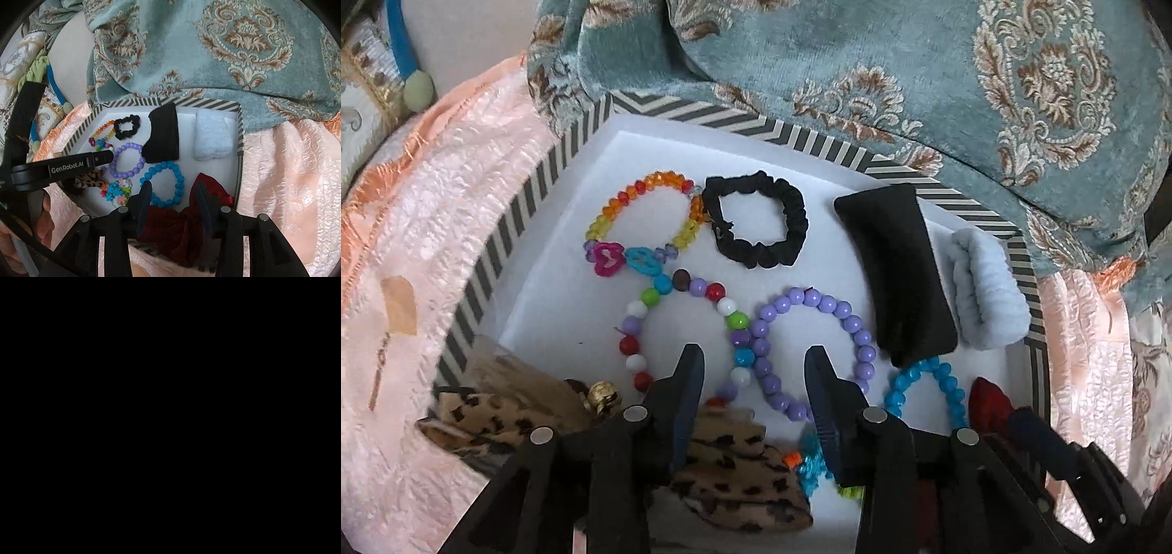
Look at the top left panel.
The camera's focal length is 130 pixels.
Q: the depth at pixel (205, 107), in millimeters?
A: Along the camera's viewing axis, pixel (205, 107) is 215 millimeters out.
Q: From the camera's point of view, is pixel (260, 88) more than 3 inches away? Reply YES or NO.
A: YES
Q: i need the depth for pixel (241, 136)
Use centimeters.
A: In this image, the depth of pixel (241, 136) is roughly 14.7 centimeters.
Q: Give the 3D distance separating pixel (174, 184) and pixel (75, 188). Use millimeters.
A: The estimated distance from pixel (75, 188) to pixel (174, 184) is 170 millimeters.
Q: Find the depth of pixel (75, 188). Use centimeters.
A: The camera is separated from pixel (75, 188) by 17.4 centimeters.
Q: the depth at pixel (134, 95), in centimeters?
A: The estimated depth of pixel (134, 95) from the camera is 31.4 centimeters.
